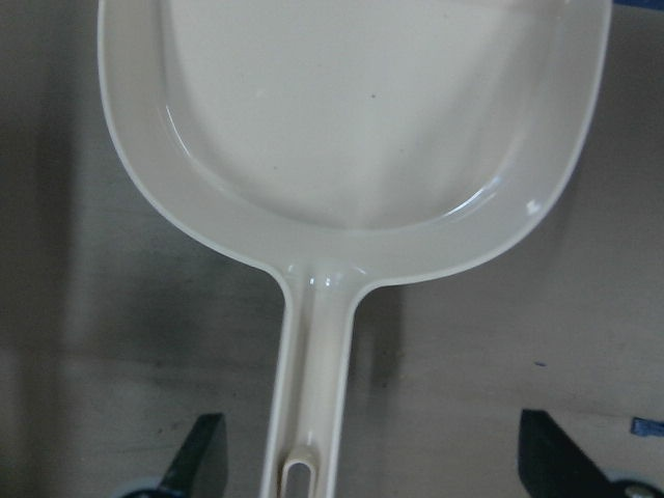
Self-check: in my camera frame, up or down to aim at the handle at x=322, y=300? Up
Sideways adjustment for the handle at x=322, y=300? Measure in cm. 1.7 cm to the left
Where along the depth axis is the handle at x=322, y=300, counting from the camera? Measure in cm. 21.4 cm
